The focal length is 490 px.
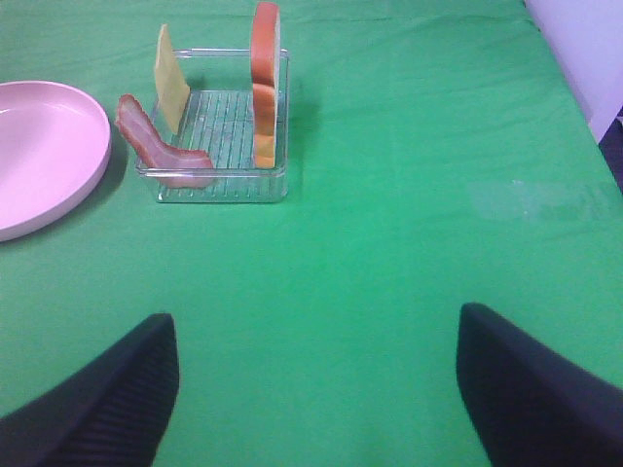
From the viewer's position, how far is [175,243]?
1.416ft

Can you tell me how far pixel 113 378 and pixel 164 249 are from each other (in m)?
0.355

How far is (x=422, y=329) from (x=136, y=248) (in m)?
0.252

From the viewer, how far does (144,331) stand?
0.341 feet

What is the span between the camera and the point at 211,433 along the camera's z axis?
0.333 metres

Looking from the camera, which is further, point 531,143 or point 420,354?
point 531,143

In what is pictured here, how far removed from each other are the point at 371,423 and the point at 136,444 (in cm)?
27.3

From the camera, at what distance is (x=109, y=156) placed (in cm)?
47.3

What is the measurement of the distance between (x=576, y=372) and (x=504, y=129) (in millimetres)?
491

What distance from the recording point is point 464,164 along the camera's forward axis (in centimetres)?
49.9

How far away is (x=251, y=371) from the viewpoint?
1.181 ft

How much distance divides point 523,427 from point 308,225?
36.0 cm

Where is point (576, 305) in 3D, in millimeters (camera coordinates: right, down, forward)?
(214, 72, 397)

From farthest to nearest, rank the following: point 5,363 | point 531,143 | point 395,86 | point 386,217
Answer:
point 395,86
point 531,143
point 386,217
point 5,363

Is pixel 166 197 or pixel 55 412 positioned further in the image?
pixel 166 197

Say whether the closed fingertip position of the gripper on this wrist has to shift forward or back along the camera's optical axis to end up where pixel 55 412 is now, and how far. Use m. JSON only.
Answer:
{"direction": "back", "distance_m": 0.045}

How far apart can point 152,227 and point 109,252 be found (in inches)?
1.64

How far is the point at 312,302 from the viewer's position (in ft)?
1.300

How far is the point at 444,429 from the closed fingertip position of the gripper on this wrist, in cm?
26.0

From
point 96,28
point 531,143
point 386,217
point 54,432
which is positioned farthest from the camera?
point 96,28

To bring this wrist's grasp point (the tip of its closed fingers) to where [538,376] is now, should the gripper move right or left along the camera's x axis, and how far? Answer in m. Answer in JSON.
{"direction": "right", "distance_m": 0.039}

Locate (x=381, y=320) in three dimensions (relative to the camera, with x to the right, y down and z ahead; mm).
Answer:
(55, 83, 386)

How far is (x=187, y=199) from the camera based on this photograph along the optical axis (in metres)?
0.463

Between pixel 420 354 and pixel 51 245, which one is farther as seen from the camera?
pixel 51 245

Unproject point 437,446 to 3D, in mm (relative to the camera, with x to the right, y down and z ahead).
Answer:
(84, 154, 329)

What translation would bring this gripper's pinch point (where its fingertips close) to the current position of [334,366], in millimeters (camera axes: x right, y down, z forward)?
(17, 81, 242)

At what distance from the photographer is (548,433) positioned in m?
0.081
